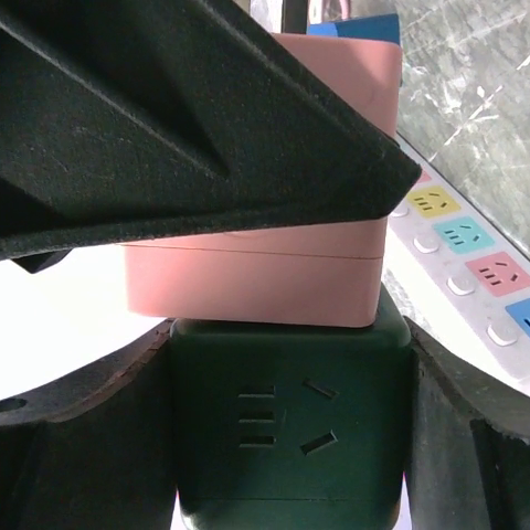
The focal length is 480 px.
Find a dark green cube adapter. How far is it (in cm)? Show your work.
Location: (290, 392)
Edge pixels: (174, 420), (410, 406)
Size in pixels = √((410 - 174)² + (420 - 406)²) = 236 px
Actual size ≈ 5.4 cm
Depth = focal length · actual size / size in pixels = 480 · 5.4 / 236 = 11.0 cm
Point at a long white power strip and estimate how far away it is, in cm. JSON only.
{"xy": [506, 320], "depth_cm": 28.3}
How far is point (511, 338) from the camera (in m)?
0.273
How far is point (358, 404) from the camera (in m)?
0.108
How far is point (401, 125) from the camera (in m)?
0.434
